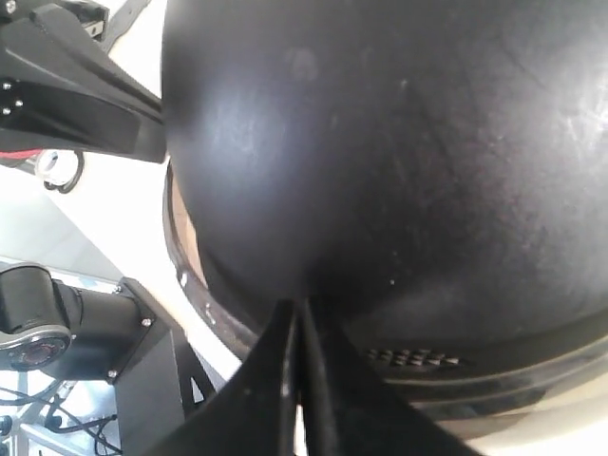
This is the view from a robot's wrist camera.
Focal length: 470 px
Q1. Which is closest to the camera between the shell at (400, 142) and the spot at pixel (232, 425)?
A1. spot at pixel (232, 425)

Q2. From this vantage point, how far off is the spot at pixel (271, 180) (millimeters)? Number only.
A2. 120

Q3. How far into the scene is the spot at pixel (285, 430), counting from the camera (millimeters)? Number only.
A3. 67

